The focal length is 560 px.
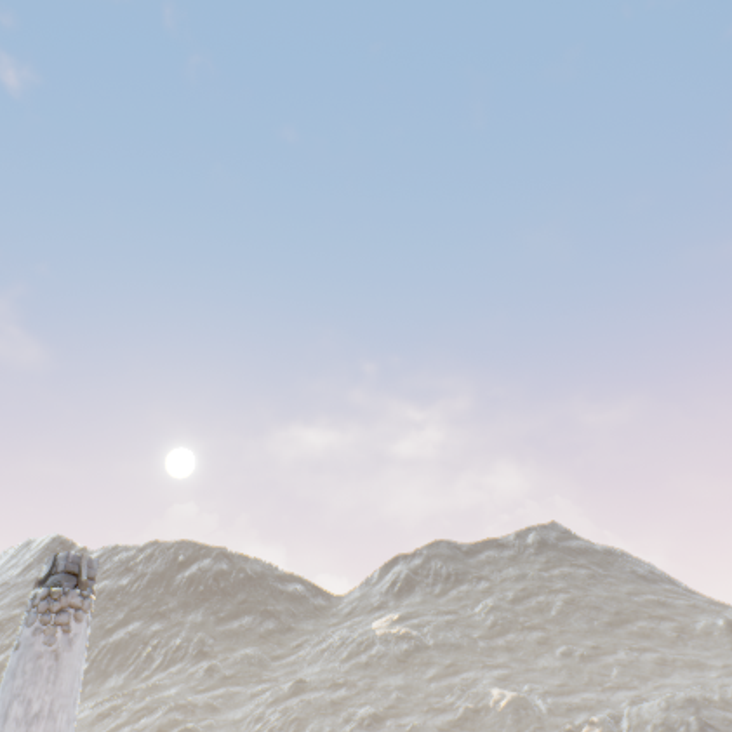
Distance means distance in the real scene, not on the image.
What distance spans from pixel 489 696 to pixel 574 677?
12.3 m

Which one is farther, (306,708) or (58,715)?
(306,708)

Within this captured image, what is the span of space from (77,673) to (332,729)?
59619mm

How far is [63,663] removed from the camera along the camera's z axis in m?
5.93

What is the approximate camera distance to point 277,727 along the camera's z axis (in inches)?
2274

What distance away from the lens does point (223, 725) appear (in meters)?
60.8

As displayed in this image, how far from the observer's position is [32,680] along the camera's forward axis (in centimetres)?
569

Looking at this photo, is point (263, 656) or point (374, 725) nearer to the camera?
point (374, 725)

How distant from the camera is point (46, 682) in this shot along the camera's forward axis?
574cm

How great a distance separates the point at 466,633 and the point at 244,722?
109 feet

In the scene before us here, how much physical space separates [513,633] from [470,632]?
18.4ft

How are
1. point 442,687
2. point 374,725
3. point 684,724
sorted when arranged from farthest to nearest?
point 442,687, point 374,725, point 684,724

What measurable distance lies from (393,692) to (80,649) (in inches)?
2643

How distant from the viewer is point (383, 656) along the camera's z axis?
248ft

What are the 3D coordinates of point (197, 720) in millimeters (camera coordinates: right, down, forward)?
(-18814, 38664, 61371)

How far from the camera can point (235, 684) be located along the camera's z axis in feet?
243

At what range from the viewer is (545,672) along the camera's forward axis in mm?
69210

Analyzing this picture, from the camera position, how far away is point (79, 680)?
6075 millimetres

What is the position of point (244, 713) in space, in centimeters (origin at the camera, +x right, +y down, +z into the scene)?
(-1421, 3893, 6367)

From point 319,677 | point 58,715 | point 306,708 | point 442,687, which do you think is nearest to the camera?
point 58,715

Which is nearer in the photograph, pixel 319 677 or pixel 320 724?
pixel 320 724

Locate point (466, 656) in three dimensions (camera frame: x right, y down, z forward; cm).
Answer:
(1140, 3691, 7534)

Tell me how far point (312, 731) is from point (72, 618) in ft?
196
